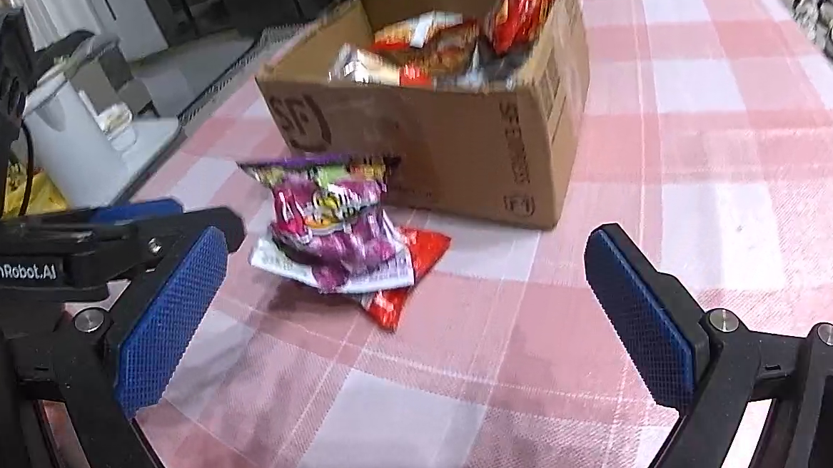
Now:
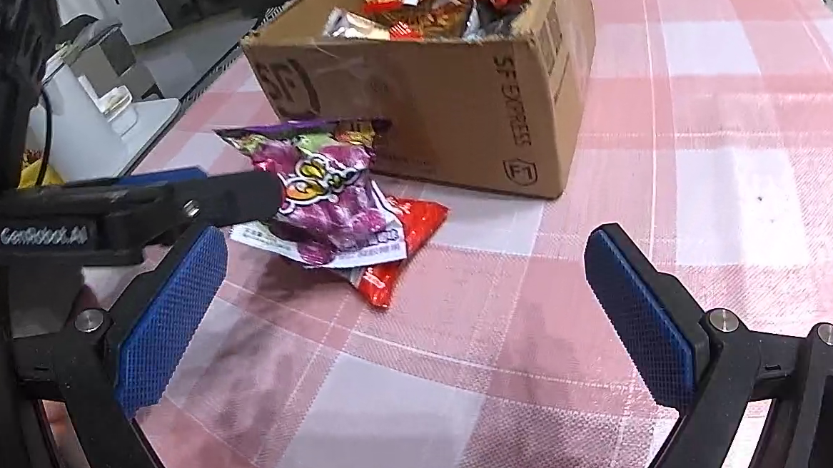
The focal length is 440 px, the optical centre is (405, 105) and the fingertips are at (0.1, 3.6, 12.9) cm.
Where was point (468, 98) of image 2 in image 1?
[473, 138]
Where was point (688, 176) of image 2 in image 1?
[673, 210]
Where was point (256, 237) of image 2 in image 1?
[273, 263]
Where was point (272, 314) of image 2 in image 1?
[286, 333]
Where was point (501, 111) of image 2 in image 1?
[503, 151]
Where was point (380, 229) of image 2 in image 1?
[390, 257]
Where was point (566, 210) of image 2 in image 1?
[560, 239]
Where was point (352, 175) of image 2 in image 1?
[366, 208]
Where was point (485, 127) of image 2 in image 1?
[487, 164]
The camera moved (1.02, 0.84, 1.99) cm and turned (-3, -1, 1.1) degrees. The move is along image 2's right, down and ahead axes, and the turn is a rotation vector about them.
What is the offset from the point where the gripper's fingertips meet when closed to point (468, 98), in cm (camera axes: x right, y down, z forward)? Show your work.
In image 1: (473, 138)
Lens distortion: small
With the camera's turn undone = (473, 138) rotated by (3, 1, -1.1) degrees = (481, 114)
Disparity in y = 114 - 98 = 16 px
Pixels from centre = 114 - 105 = 9 px
Depth = (focal length × move down - pixels from centre × move ahead) / disparity = (440 × 0.84 - 9 × 1.99) / 16 = (369.6 - 17.91) / 16 = 351.69 / 16 = 22.0 cm
Right of the camera = (x - centre x) × depth / focal length = (468 - 405) × 22.0 / 440 = 3.1 cm
Down from the camera = (y - centre y) × depth / focal length = (98 - 105) × 22.0 / 440 = -0.3 cm
Offset = (right, down, depth) - fingertips = (3.1, -0.3, 22.0) - (0.1, 3.6, 12.9) = (3.0, -3.9, 9.1) cm
Between the fingers? no
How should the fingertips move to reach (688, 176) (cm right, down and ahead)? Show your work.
In image 1: (673, 210)
Lens distortion: too large to triangulate
Estimated depth ≈ 21.1 cm
Right of the camera ≈ 16.2 cm
Down from the camera ≈ 4.0 cm
Offset = (right, down, depth) - fingertips = (16.2, 4.0, 21.1) - (0.1, 3.6, 12.9) = (16.1, 0.4, 8.2) cm
Between the fingers? no
